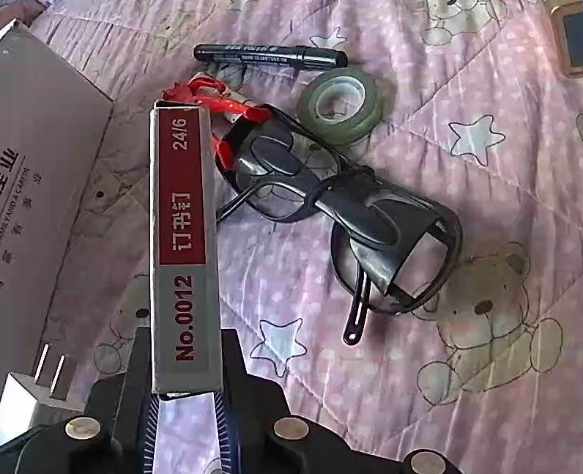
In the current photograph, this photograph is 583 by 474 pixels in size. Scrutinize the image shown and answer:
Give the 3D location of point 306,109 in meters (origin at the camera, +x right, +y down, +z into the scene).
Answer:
(0.010, -0.071, 0.249)

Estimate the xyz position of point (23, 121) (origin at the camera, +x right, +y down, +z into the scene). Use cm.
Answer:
(-18.8, -8.4, 27.4)

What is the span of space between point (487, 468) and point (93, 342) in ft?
0.732

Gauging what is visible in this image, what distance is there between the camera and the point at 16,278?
261 millimetres

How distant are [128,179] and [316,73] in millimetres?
151

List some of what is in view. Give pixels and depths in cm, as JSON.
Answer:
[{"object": "black marker pen", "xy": [267, 55], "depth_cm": 27.9}]

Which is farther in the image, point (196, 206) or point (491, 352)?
point (491, 352)

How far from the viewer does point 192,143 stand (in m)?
0.104

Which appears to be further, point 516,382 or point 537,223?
point 537,223

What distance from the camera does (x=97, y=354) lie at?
0.796 feet

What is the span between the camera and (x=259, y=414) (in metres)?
0.087

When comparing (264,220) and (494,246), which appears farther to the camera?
(264,220)

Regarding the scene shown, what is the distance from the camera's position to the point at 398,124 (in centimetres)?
22.6

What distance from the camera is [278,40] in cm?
29.6

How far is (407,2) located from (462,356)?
8.49 inches

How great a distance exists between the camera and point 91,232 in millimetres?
300

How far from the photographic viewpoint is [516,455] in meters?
0.138

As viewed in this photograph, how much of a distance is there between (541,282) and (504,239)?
2.5cm
